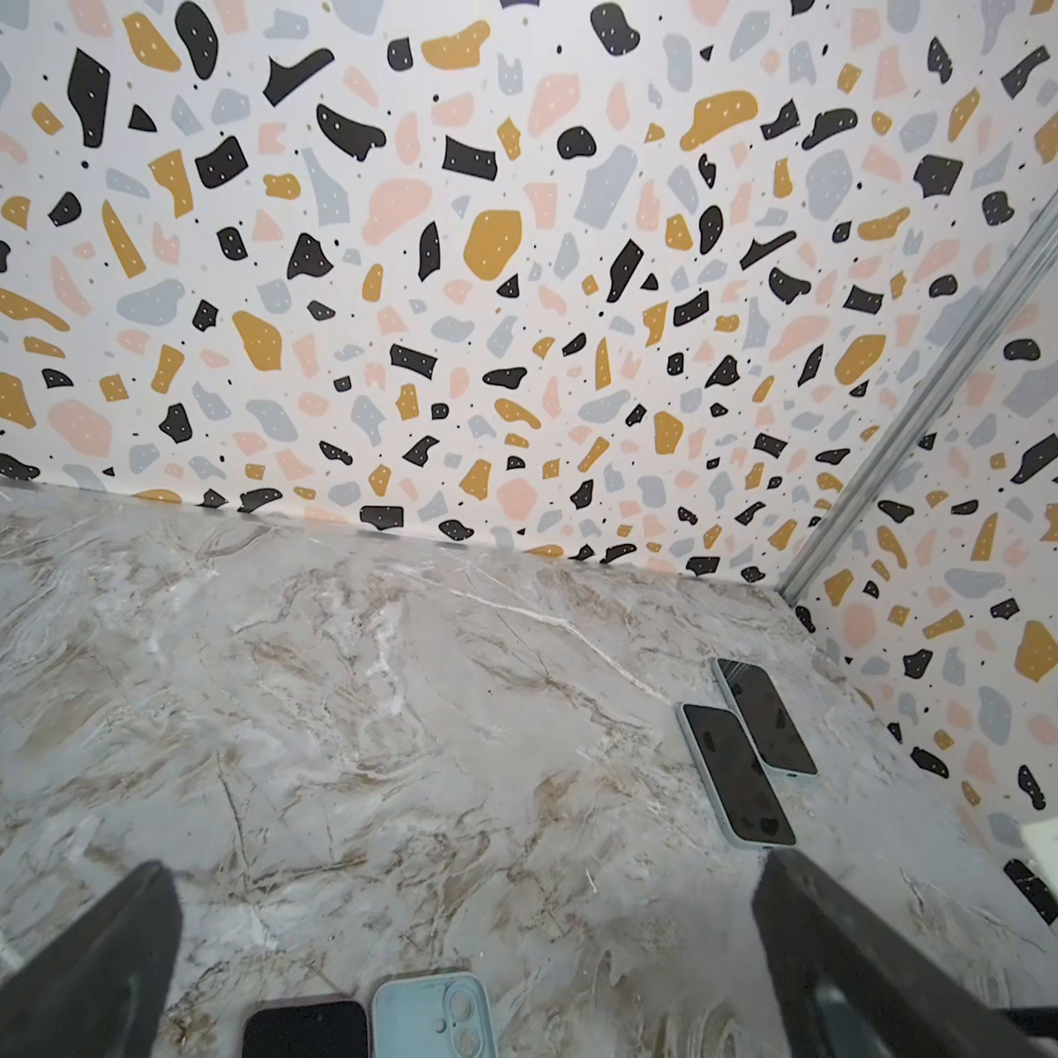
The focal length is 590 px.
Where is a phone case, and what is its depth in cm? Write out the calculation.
Position in the image: (427, 1011)
Opposite edges: (372, 1015), (489, 1015)
Span in the image = 489 - 372 = 117 px
Real span ≈ 7.5 cm
Depth = focal length * real span / span in the image = 590 * 7.5 / 117 = 37.8 cm
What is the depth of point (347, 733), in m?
0.507
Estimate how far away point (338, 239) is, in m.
0.568
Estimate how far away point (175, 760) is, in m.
0.445
